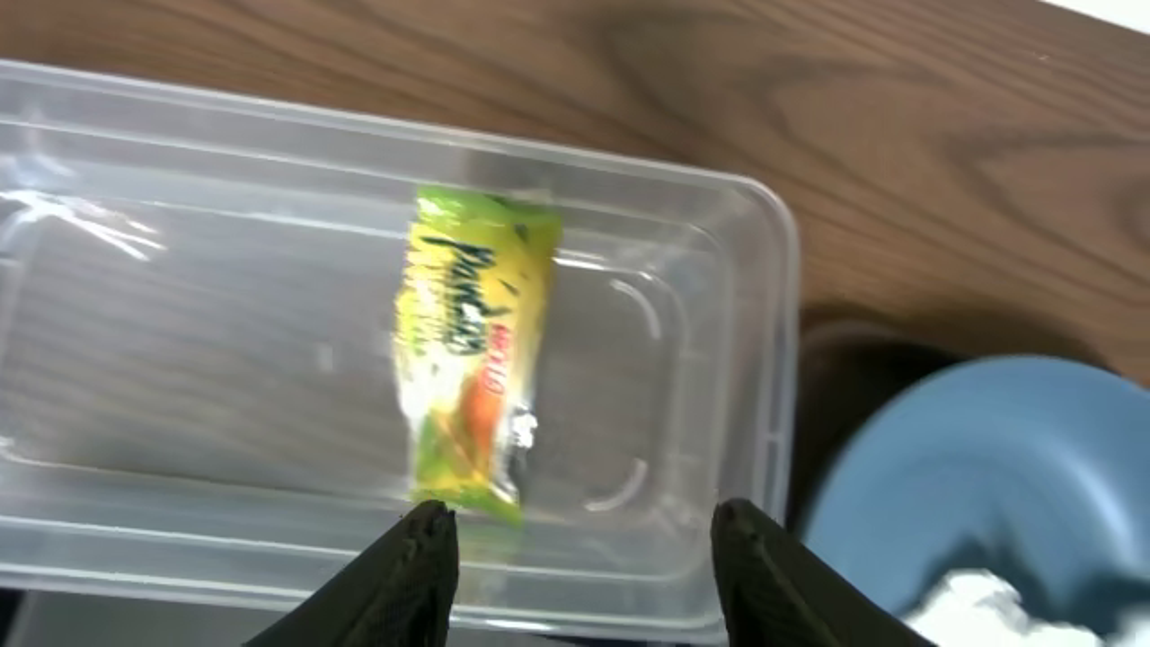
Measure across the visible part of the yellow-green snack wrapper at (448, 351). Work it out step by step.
True size ~ 5.1 cm
Edges: (391, 344), (534, 363)
Size in pixels = sqrt((534 - 391)**2 + (363 - 344)**2) = 144 px
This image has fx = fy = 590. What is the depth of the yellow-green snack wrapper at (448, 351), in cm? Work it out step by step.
Distance = focal length * true size / size in pixels = 590 * 5.1 / 144 = 20.9 cm
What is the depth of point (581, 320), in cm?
26.5
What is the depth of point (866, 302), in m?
0.280
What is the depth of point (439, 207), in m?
0.188
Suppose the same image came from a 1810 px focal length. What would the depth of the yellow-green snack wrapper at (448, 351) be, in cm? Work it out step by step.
Distance = focal length * true size / size in pixels = 1810 * 5.1 / 144 = 64.1 cm
